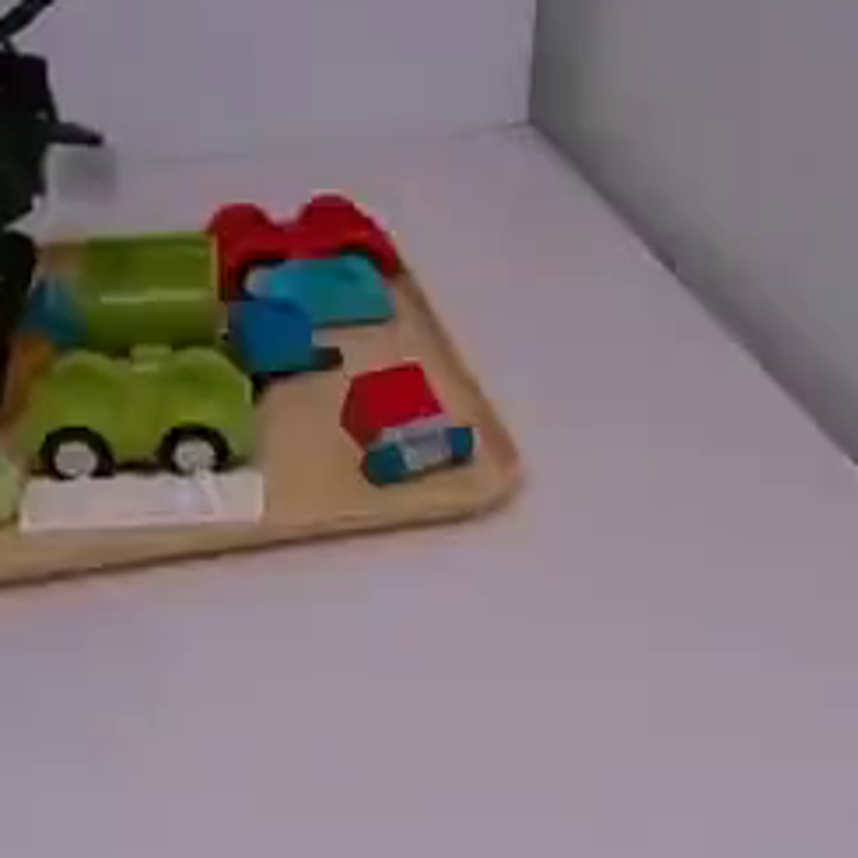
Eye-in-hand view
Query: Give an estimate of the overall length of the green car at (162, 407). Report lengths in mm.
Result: 98 millimetres
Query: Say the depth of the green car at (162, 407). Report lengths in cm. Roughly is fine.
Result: 57 centimetres
